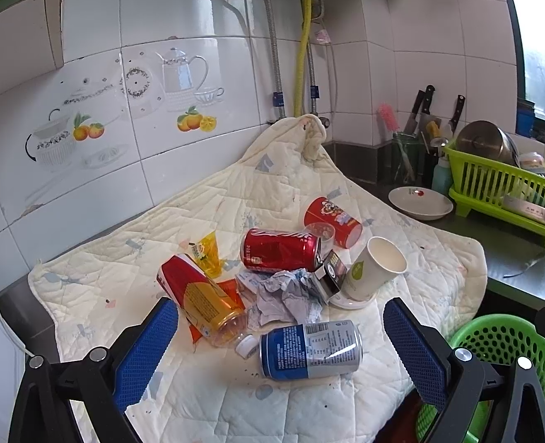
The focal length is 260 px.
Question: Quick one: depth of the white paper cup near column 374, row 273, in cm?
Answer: Somewhere near 31.7 cm.

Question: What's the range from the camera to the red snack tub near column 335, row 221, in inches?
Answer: It's about 19.0 in away.

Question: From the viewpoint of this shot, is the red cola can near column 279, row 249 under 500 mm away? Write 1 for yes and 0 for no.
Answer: 1

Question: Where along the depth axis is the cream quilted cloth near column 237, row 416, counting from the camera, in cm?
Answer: 23.0 cm from the camera.

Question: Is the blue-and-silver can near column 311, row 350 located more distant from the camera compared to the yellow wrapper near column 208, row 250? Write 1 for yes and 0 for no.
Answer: 0

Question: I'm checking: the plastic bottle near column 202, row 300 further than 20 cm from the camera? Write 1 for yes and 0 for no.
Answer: 1

